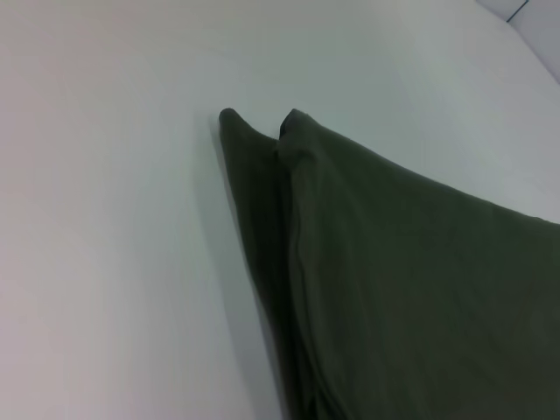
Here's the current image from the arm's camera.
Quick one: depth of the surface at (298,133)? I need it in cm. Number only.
30.8

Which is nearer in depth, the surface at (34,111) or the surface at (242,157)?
surface at (34,111)

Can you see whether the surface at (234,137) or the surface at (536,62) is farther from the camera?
surface at (536,62)

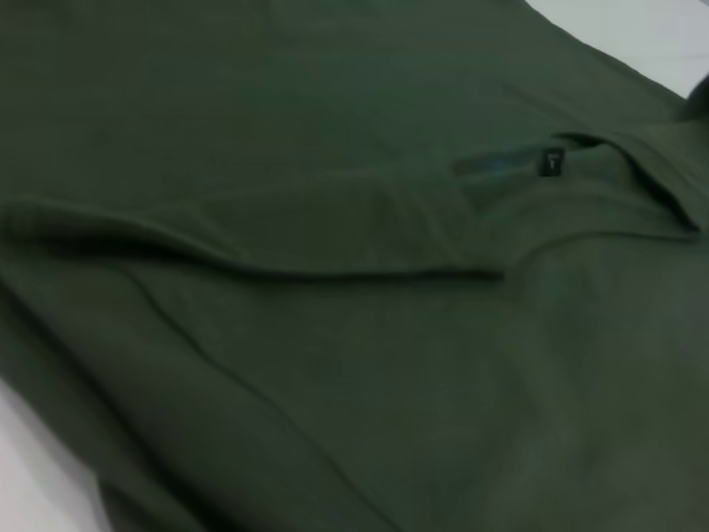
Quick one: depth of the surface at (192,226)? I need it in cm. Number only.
32.1

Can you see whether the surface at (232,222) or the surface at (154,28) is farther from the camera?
surface at (154,28)

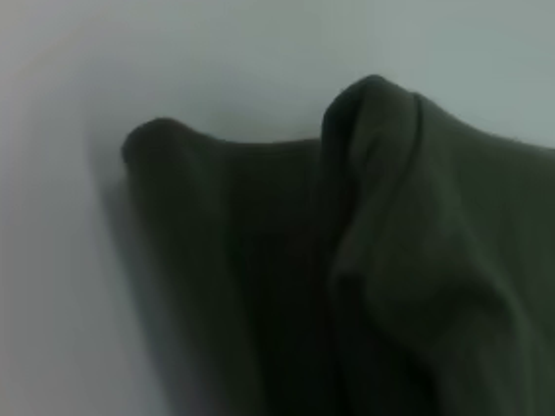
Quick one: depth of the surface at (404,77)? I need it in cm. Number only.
27.1

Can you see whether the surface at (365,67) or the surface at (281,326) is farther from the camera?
surface at (365,67)

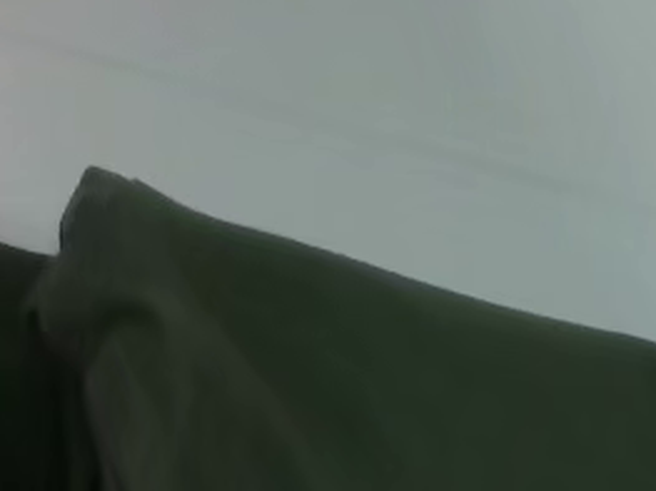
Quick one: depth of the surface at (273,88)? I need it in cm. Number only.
41.7

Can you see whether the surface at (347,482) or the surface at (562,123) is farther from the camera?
surface at (562,123)

